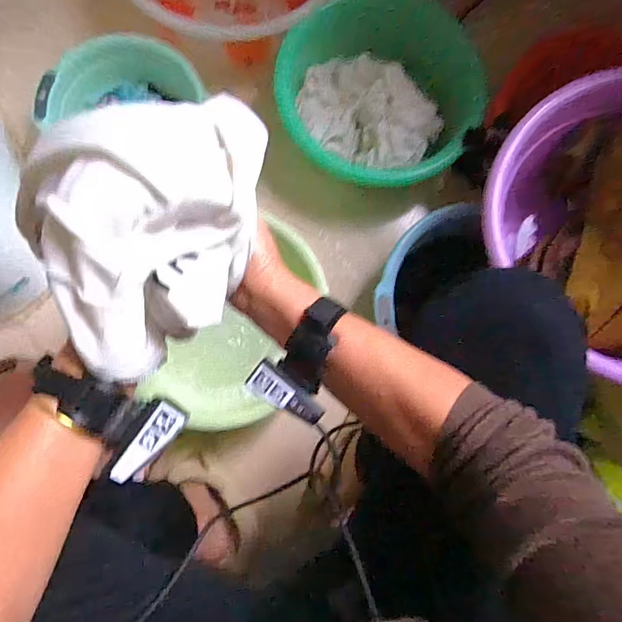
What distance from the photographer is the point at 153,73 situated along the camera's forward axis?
2.433ft

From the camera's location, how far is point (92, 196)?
28.3 centimetres

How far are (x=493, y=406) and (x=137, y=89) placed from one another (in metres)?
0.757

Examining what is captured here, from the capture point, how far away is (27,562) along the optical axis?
0.925ft

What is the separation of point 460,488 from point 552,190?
48.4 cm

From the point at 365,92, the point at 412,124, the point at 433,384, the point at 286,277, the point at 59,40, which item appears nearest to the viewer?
the point at 433,384

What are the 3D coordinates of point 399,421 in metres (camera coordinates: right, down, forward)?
(0.065, 0.082, 0.329)

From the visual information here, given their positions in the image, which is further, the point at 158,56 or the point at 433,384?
the point at 158,56

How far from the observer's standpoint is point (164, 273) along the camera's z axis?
1.021 feet

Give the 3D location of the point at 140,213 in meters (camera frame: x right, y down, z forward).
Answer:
(-0.113, -0.064, 0.292)

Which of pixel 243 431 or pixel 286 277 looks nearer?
pixel 286 277

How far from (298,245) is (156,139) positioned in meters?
0.369

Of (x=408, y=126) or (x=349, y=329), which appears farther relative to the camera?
(x=408, y=126)

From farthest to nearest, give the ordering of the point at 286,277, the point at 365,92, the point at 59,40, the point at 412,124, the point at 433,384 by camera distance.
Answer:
the point at 59,40
the point at 365,92
the point at 412,124
the point at 286,277
the point at 433,384

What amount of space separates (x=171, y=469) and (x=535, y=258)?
2.064 ft

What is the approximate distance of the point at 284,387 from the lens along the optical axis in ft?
1.198

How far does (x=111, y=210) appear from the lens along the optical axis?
0.931 feet

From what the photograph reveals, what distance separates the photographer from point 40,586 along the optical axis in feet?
0.971

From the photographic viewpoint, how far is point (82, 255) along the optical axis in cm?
28.4

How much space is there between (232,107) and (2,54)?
0.777m

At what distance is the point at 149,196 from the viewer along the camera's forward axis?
289mm

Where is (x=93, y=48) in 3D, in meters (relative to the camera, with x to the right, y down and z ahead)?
(-0.346, -0.417, 0.697)

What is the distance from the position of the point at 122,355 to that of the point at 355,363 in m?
0.171
